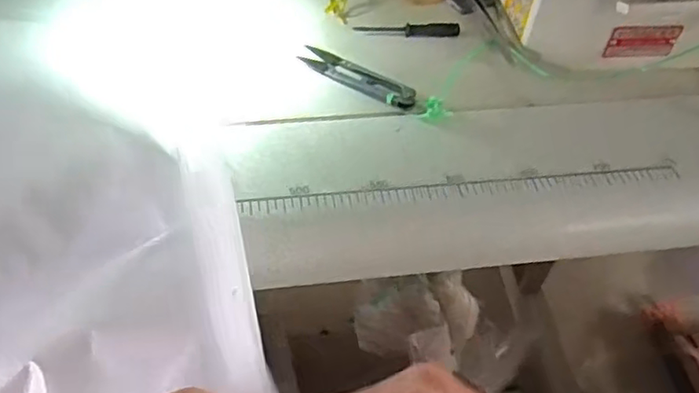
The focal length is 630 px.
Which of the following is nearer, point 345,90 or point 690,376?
point 345,90

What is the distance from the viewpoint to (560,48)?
0.457 meters

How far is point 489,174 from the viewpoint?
39.8 centimetres

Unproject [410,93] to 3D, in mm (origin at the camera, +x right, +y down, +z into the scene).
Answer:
(42, -70, 429)

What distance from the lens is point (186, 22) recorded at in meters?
0.469

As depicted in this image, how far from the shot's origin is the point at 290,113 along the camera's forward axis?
16.39 inches

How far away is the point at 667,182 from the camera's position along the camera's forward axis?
1.320 feet

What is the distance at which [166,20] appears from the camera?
46.7cm

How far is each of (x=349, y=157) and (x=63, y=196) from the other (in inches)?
6.67

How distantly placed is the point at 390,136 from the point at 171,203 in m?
0.147

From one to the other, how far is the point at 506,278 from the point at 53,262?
0.803 meters

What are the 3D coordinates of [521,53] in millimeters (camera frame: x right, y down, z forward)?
(129, -107, 469)

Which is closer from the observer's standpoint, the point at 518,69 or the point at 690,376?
the point at 518,69

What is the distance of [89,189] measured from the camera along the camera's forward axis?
0.353 m

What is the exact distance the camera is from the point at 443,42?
474 mm

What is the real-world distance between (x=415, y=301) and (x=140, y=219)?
265mm

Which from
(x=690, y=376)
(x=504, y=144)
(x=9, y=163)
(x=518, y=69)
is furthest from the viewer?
(x=690, y=376)

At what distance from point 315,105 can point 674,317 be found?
80.0 centimetres

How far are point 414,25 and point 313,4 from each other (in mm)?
83

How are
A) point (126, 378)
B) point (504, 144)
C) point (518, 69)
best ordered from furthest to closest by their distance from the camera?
point (518, 69) → point (504, 144) → point (126, 378)

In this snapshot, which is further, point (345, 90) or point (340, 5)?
point (340, 5)

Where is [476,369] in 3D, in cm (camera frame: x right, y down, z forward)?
(18.5, 25.1, 91.2)

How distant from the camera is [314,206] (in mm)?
378
